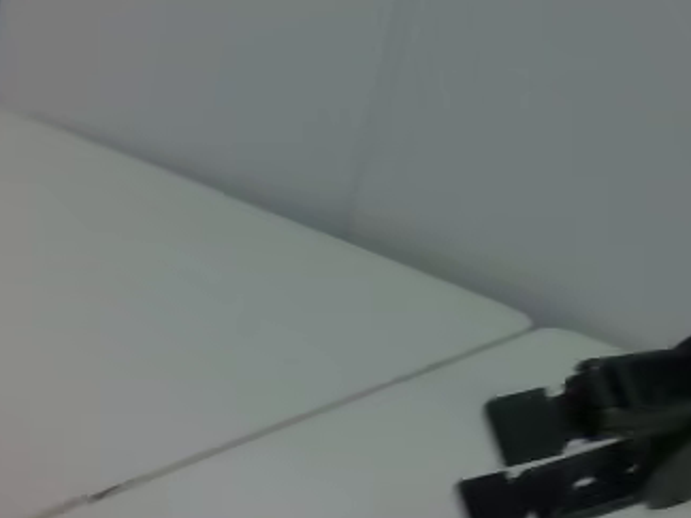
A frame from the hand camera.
Between the spot at column 18, row 37 and the spot at column 427, row 107, which is nearer the lens?
The spot at column 427, row 107
For the spot at column 280, row 406 and the spot at column 190, row 476, which is farther from the camera?
The spot at column 280, row 406
How far from the camera would you say the spot at column 39, row 414 is? A rough figure will do. Write numbers in words.
Sixty centimetres
What is the distance between the camera and the spot at column 645, row 220? A rough figure will do. Write numbers in words.
Ninety-four centimetres
Please determine how far apart the spot at column 39, row 414 and the spot at column 190, row 476 are. A rough figure will do. Write numbers in words.
Eight centimetres
